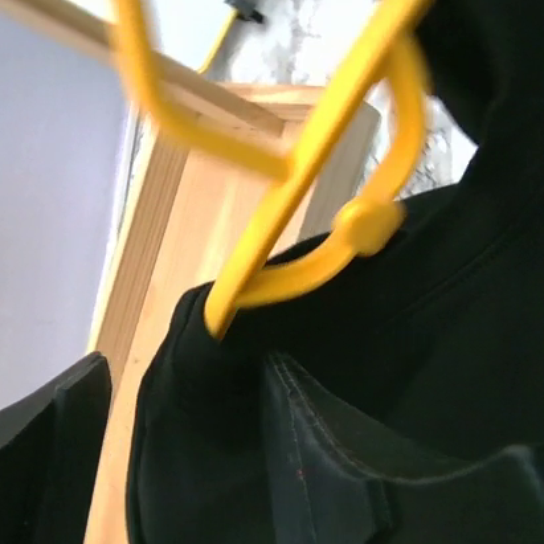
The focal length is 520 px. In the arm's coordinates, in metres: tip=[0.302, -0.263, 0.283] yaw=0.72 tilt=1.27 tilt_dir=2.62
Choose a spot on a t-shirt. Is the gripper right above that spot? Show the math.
T-shirt: at (475, 336)
Going straight down, the gripper lands at: (495, 397)
Gap right in the picture ≈ 0.060 m, after correcting for the viewing angle (in raw pixels, the point is left of the landing spot)
Gap up in the picture ≈ 0.007 m
Picture right, in the arm's axes = (cos(yaw), sin(yaw)) = (cos(0.72), sin(0.72)) = (0.752, 0.659)
Picture up, in the arm's axes = (-sin(yaw), cos(yaw)) = (-0.659, 0.752)
Move = gap right × picture right + gap up × picture up = 0.060 × (0.752, 0.659) + 0.007 × (-0.659, 0.752) = (0.041, 0.045) m
Goal = tip + move = (0.302, -0.263) + (0.041, 0.045) = (0.343, -0.218) m
Distance to move = √(0.041² + 0.045²) = 0.061 m
Lined up (within 0.02 m)? 0.061 ≥ 0.02, so no
